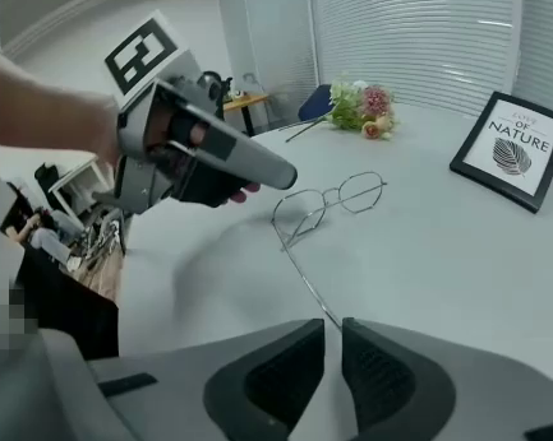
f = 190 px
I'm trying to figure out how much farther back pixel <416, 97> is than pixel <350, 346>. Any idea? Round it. about 51 cm
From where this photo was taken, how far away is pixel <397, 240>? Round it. about 17 cm
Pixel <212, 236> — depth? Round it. about 25 cm
